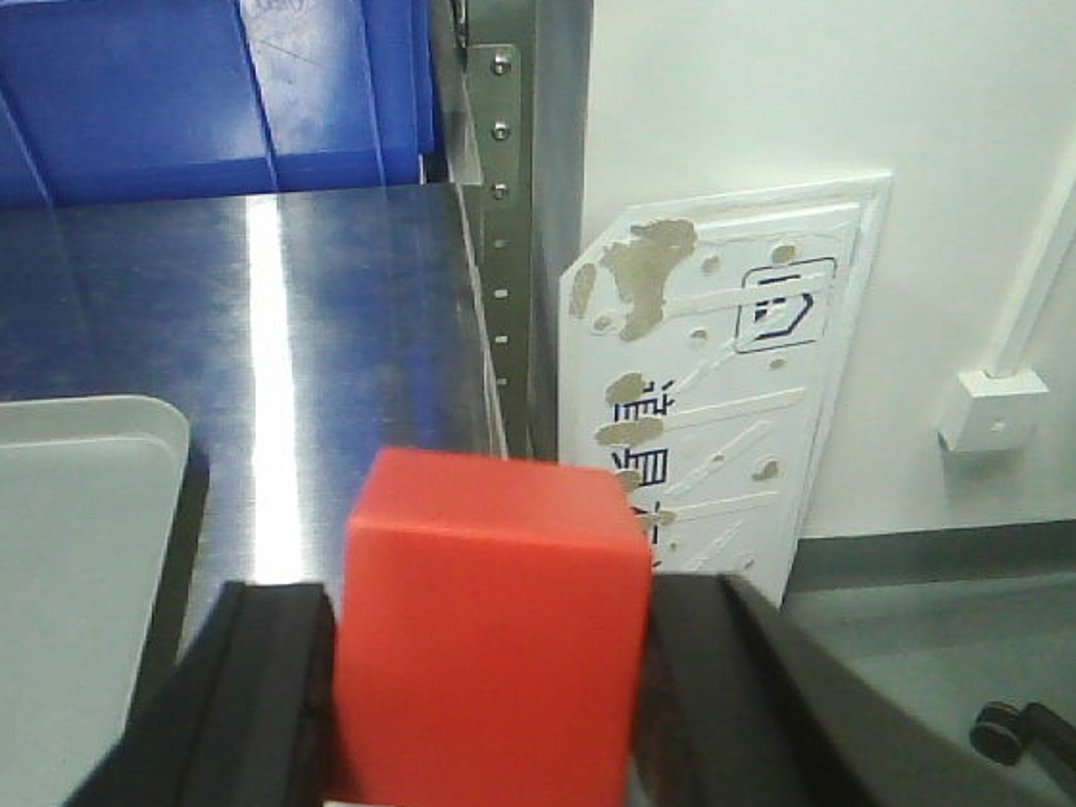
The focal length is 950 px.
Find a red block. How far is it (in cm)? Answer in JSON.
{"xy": [500, 579], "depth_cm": 9.8}
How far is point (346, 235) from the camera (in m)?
0.53
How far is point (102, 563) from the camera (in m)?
0.35
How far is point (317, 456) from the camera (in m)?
0.40
